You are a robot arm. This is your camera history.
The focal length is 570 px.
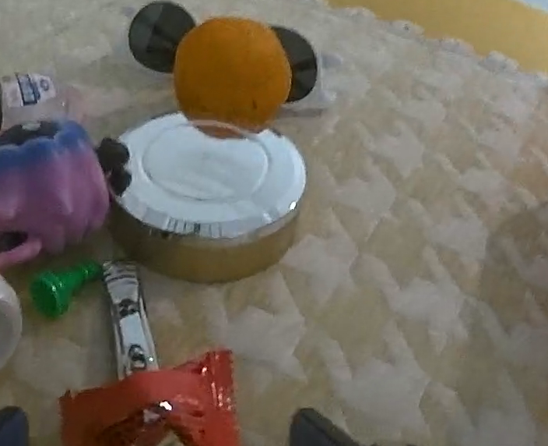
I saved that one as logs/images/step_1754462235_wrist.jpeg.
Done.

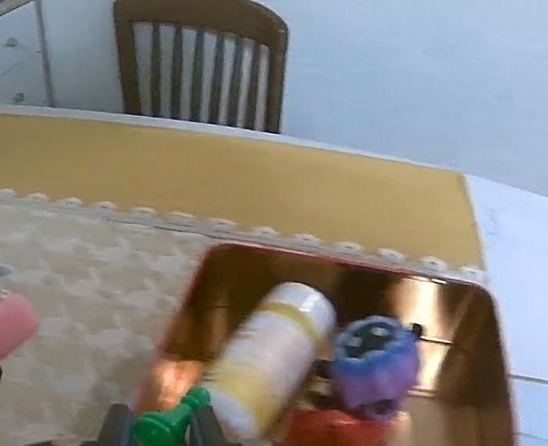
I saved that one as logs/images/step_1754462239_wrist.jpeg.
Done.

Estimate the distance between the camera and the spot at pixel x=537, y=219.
From the lens, the spot at pixel x=537, y=219 is about 0.536 m away.
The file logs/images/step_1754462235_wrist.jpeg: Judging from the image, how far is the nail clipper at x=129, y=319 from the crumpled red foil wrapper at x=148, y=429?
distance from the nail clipper at x=129, y=319 to the crumpled red foil wrapper at x=148, y=429 is roughly 0.046 m
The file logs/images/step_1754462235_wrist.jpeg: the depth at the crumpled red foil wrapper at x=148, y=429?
The crumpled red foil wrapper at x=148, y=429 sits 0.142 m from the camera.
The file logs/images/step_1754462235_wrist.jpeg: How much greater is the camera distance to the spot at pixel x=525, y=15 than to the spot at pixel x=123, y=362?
The spot at pixel x=525, y=15 is farther from the camera than the spot at pixel x=123, y=362 by 0.280 m.
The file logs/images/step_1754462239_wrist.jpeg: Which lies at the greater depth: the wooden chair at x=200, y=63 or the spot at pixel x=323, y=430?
Comparing how far the wooden chair at x=200, y=63 and the spot at pixel x=323, y=430 are from the camera, the farther is the wooden chair at x=200, y=63.
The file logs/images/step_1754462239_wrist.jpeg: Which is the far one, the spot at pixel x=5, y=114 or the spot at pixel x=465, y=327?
Seen from the camera, of the spot at pixel x=5, y=114 and the spot at pixel x=465, y=327 the further one is the spot at pixel x=5, y=114.
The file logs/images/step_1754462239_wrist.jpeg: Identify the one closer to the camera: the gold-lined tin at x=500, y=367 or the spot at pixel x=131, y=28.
Comparing the gold-lined tin at x=500, y=367 and the spot at pixel x=131, y=28, the smaller distance from the camera belongs to the gold-lined tin at x=500, y=367.
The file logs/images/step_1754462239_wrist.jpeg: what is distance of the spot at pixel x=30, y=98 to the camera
The distance from the camera to the spot at pixel x=30, y=98 is 1.269 m.
